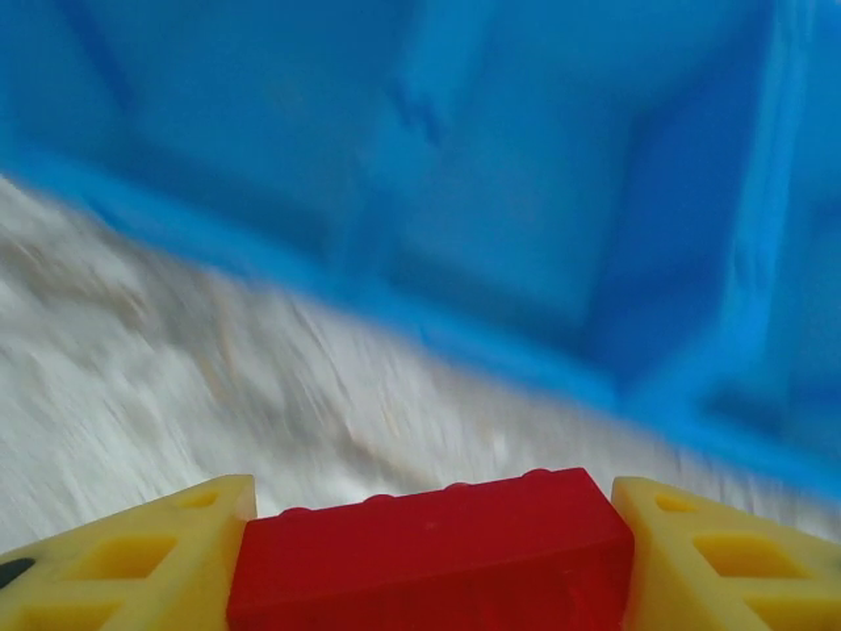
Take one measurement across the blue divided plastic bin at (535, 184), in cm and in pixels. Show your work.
Physical span ≈ 29.7 cm
Edge pixels: (111, 224), (781, 224)
Span in pixels = 781 − 111 = 670 px
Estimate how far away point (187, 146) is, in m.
0.279
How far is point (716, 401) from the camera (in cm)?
32.5
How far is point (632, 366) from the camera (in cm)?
24.9
